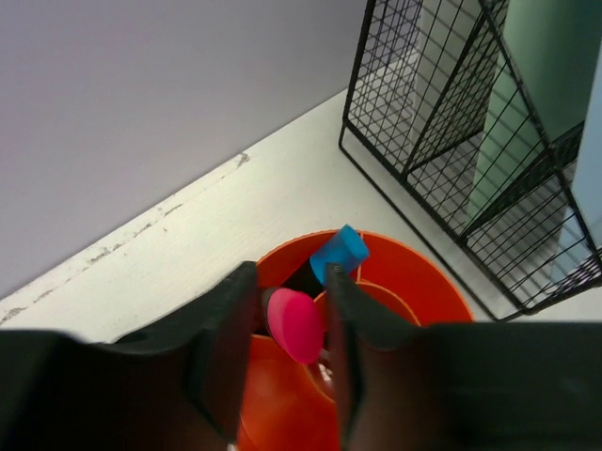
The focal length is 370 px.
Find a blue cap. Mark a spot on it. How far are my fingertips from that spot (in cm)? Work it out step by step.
Where the fingertips would meet: pixel (289, 270), depth ≈ 14.9 cm
Blue cap: pixel (345, 249), depth ≈ 20.3 cm
Ahead = object depth − fingertip depth = 20.3 − 14.9 = 5.4 cm
Right of the fingertips ≈ 2.9 cm
Down from the fingertips ≈ -0.6 cm
Total distance = √(ahead² + right² + down²) = √(5.4² + 2.9² + (-0.6)²) = 6.2 cm
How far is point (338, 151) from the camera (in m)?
0.379
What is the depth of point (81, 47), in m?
0.204
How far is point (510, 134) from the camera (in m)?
0.216
